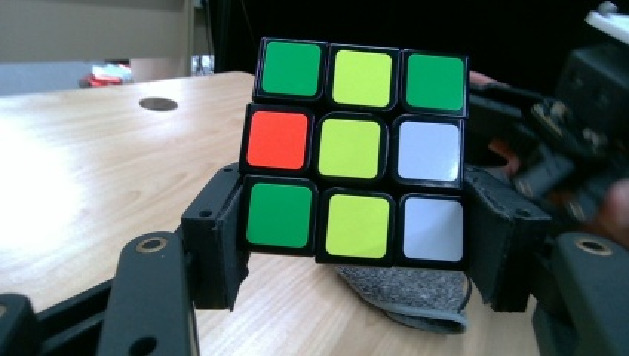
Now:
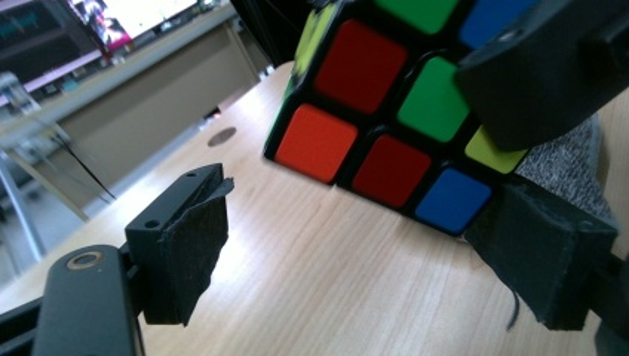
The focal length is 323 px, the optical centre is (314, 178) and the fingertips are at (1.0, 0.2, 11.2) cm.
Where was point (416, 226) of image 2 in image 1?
[329, 276]
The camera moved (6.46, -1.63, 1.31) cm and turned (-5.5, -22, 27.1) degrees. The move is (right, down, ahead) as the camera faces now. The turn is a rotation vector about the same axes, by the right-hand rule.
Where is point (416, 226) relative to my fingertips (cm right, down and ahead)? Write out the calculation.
Same point in image 1: (329, 276)
Lens distortion: small
With the camera's turn undone = (329, 276) rotated by (5.5, 22, -27.1) degrees = (498, 203)
Shift in x = 498 - 416 = 82 px
Pixels from centre = 498 - 314 = 184 px
Depth = (focal length * move right - pixels from centre * move ahead) / shift = (323 * 6.46 - 184 * 1.31) / 82 = (2086.58 - 241.04) / 82 = 1845.54 / 82 = 22.5 cm
Right of the camera = (x - centre x) * depth / focal length = (416 - 314) * 22.5 / 323 = 7.1 cm
Down from the camera = (y - centre y) * depth / focal length = (226 - 178) * 22.5 / 323 = 3.3 cm
From the fingertips = (right, down, depth) - fingertips = (7.1, 3.3, 22.5) - (1.0, 0.2, 11.2) = (6.1, 3.1, 11.3) cm
Between the fingers? no
